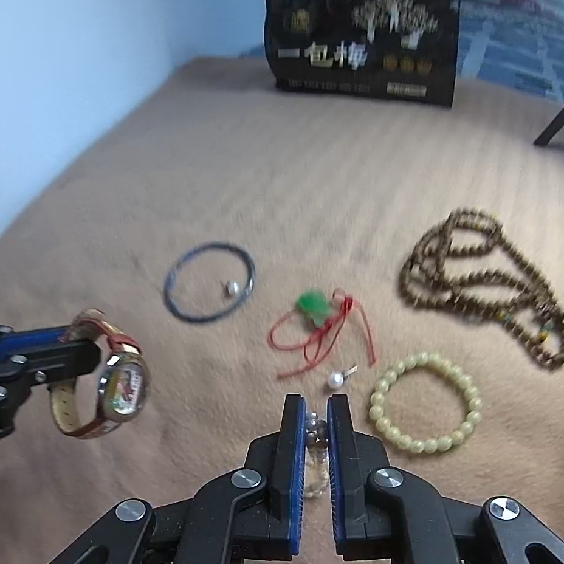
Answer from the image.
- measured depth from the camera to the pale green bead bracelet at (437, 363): 20.7 centimetres
